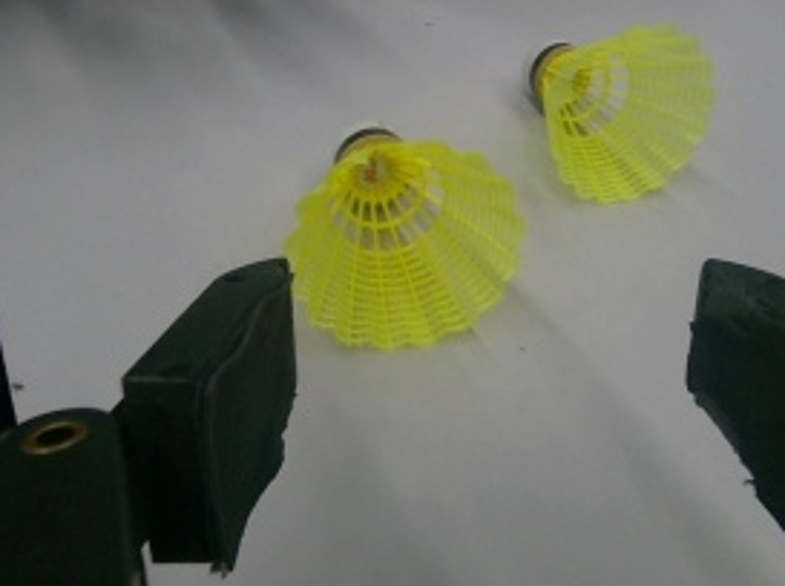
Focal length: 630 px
Would you mind estimating how wide the shuttlecock at column 404, row 242 is, in centimeters?
6.9
Tell me the distance from the viewpoint to the shuttlecock at column 404, row 242. Report lengths in centimeters.
20.0
